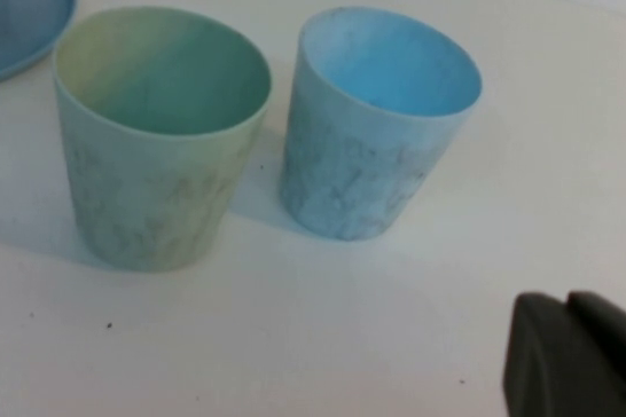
[request] Measure the blue cup for me, longest side. Use metres.
[reply] around 0.106 metres
[request] Not the length, the width: how wide is the blue cup in metres?
[reply] around 0.067 metres
